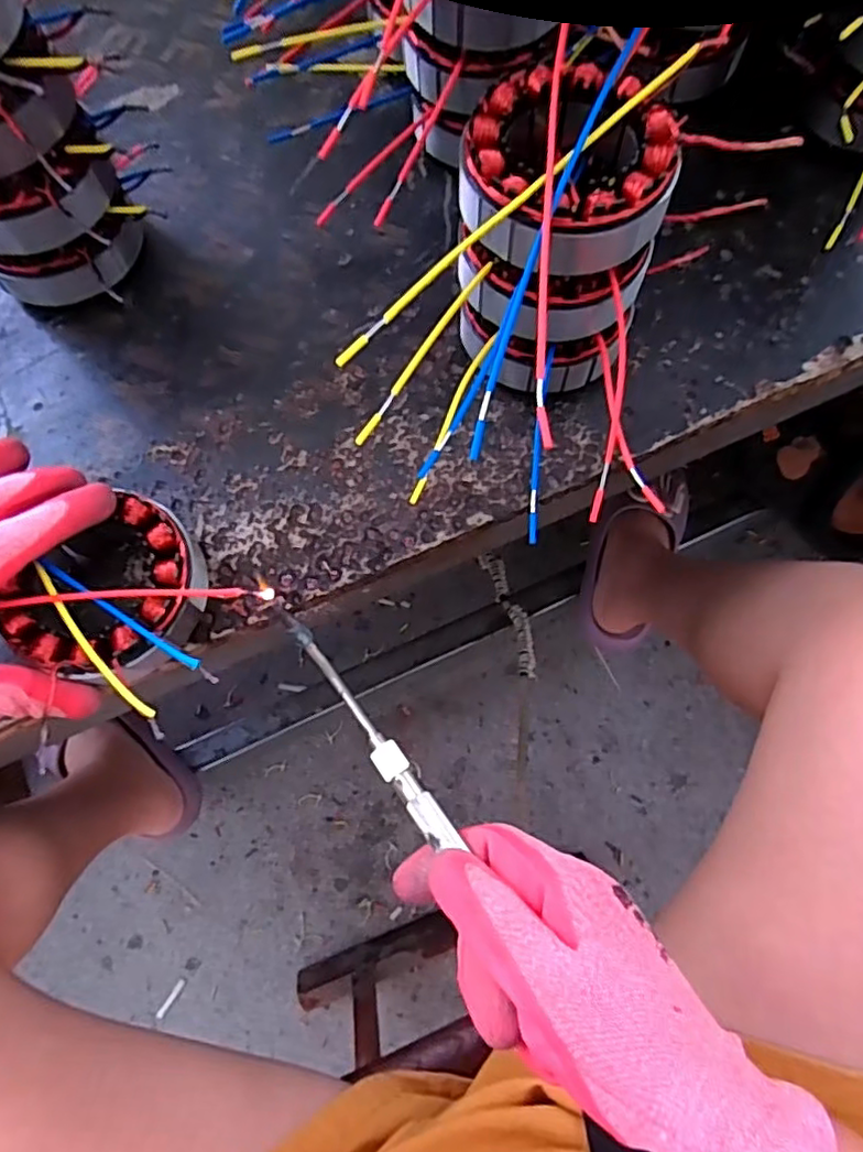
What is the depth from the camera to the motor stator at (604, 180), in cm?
27.4
